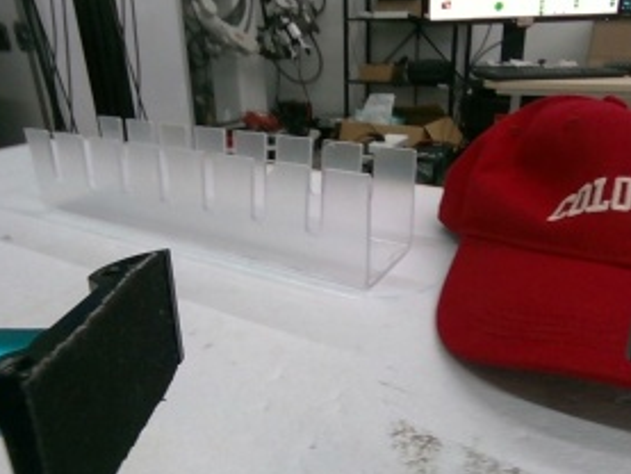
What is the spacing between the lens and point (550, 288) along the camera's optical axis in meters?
0.211

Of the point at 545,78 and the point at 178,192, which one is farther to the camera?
the point at 545,78

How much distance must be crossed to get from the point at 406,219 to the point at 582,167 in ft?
0.363

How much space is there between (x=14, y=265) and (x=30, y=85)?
6.974 ft

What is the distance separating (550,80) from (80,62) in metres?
1.362

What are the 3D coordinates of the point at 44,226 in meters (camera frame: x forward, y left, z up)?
(0.384, 0.201, 0.007)

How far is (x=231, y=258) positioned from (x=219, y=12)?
3.097 meters

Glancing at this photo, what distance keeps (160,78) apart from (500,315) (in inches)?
96.23

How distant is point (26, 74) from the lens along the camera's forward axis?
2.094 metres

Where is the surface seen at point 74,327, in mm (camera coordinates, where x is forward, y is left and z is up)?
(64, 30, -11)

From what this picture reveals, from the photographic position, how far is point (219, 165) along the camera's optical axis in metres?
0.305

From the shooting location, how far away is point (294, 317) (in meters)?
0.250

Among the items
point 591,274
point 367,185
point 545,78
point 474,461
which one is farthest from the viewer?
point 545,78

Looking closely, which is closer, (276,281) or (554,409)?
(554,409)

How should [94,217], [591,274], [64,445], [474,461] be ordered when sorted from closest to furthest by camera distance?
[64,445], [474,461], [591,274], [94,217]

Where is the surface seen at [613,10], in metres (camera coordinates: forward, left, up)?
(1.474, -0.922, 0.700)

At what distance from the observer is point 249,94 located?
3.296 meters

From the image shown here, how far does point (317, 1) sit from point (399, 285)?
3.537 meters

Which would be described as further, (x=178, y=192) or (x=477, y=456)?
(x=178, y=192)

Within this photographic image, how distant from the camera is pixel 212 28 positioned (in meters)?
2.852

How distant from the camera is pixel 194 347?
0.231m

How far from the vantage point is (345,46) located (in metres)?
3.361

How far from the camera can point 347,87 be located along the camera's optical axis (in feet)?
11.192
